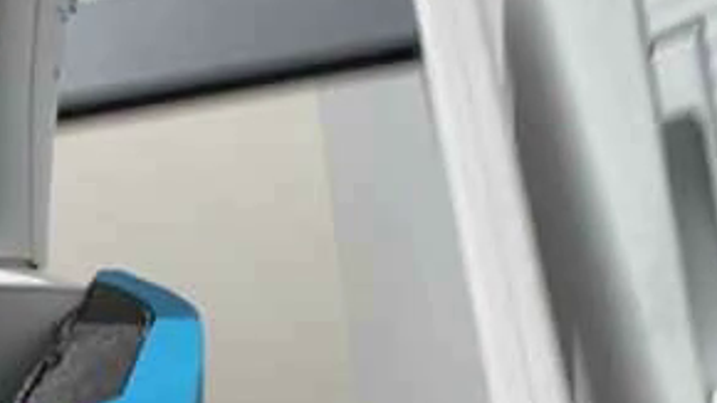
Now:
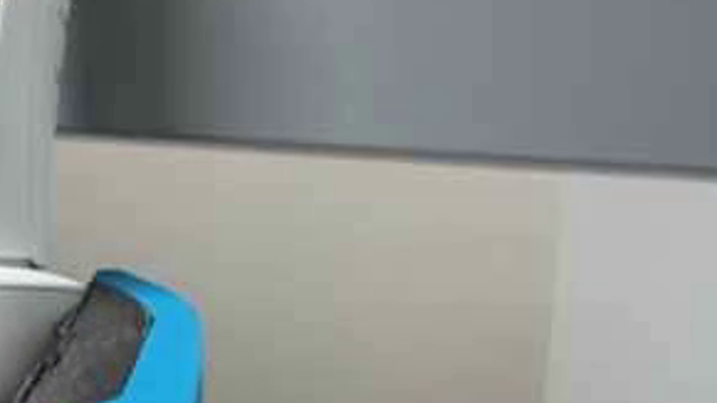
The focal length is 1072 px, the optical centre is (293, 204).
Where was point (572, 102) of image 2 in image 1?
[288, 42]
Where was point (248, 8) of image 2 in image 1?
[95, 29]
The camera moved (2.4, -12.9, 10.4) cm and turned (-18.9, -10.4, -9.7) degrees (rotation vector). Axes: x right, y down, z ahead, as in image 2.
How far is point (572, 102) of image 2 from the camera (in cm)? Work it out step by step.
Same point in image 1: (288, 42)
Lens distortion: small
Without the rotation = (288, 42) rotated by (18.9, 10.4, 9.7) degrees = (561, -341)
Disparity in y = -341 - 102 = -443 px
Pixels from centre = -341 - 204 = -545 px
Depth = (focal length × move down - pixels from centre × move ahead) / disparity = (1072 × (-12.9) - (-545) × 10.4) / (-443) = (-13828.8 - (-5668)) / (-443) = -8160.8 / (-443) = 18.4 cm
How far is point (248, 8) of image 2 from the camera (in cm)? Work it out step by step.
Same point in image 1: (95, 29)
Lens distortion: small
Without the rotation = (95, 29) rotated by (18.9, 10.4, 9.7) degrees = (349, -382)
Disparity in y = -382 - 8 = -390 px
Pixels from centre = -382 - 204 = -586 px
Depth = (focal length × move down - pixels from centre × move ahead) / disparity = (1072 × (-12.9) - (-586) × 10.4) / (-390) = (-13828.8 - (-6094.4)) / (-390) = -7734.4 / (-390) = 19.8 cm
